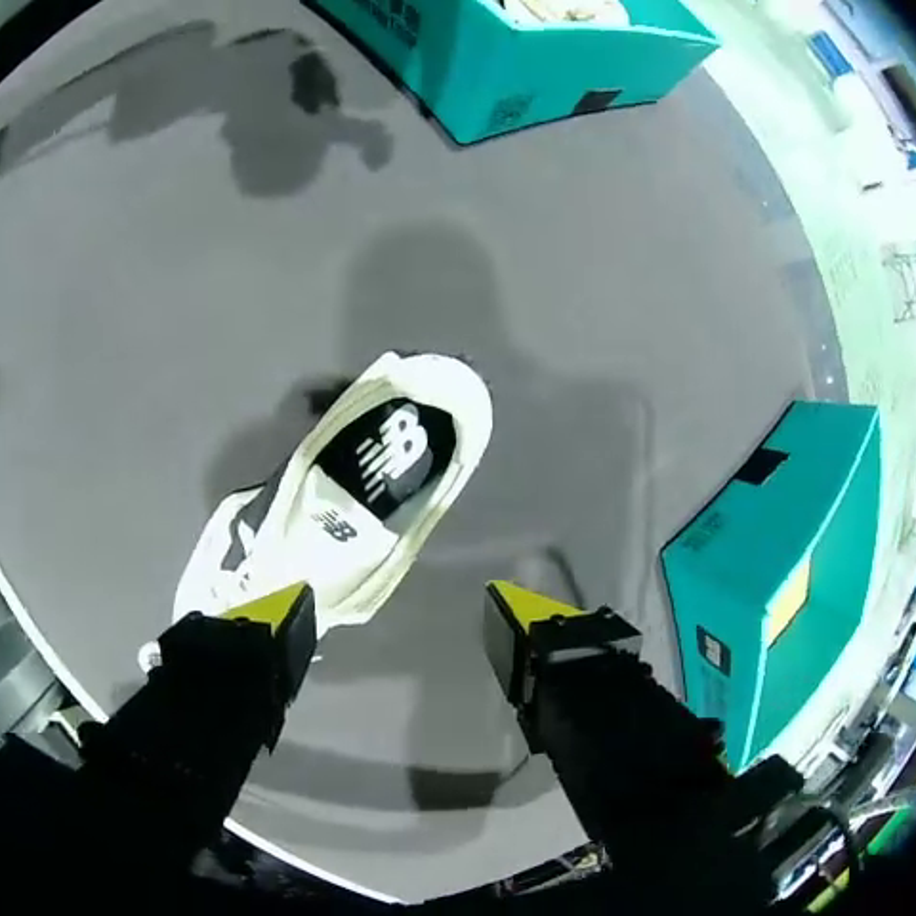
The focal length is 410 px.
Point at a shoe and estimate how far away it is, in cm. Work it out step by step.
Pixel: (336, 504)
Opposite edges: (283, 466), (415, 560)
Size in pixels = sqrt((415 - 283)**2 + (560 - 466)**2) = 162 px
True size ~ 8.1 cm
Distance = focal length * true size / size in pixels = 410 * 8.1 / 162 = 20.5 cm
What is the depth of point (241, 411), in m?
0.274
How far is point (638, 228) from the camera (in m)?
0.285
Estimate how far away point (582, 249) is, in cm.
28.3
